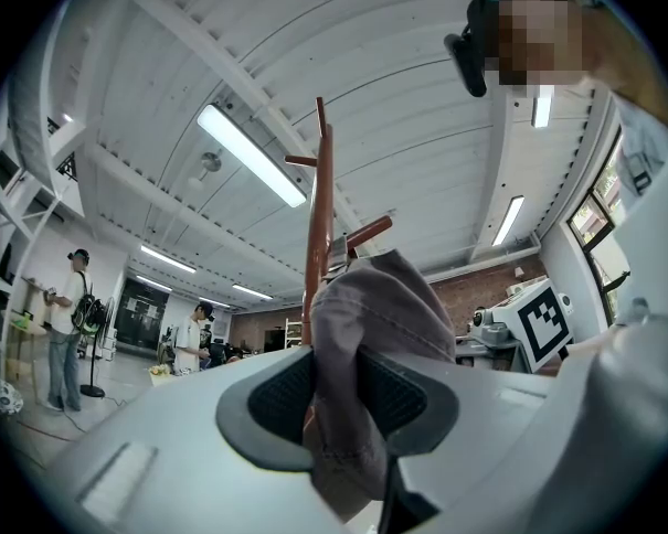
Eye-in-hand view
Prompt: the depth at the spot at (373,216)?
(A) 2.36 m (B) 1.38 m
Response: (A) 2.36 m

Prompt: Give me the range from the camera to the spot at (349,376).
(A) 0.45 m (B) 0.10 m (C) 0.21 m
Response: (B) 0.10 m

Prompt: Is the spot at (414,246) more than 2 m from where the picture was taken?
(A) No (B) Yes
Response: (B) Yes

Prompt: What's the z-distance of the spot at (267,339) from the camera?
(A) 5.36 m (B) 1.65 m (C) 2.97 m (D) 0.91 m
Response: (A) 5.36 m

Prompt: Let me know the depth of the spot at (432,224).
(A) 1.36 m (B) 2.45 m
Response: (B) 2.45 m

